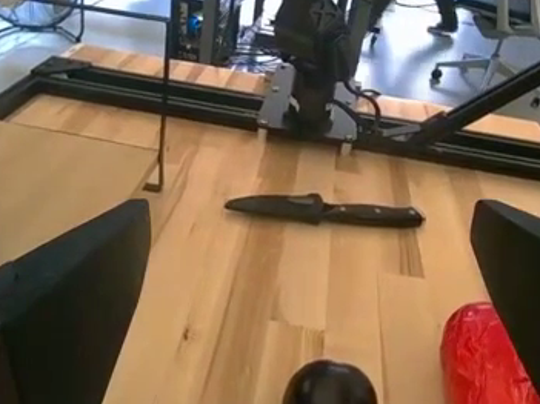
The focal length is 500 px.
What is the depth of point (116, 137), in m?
0.598
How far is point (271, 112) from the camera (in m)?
0.644
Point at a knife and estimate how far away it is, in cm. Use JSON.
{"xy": [305, 208], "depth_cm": 50.2}
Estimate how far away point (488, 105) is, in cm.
59.6
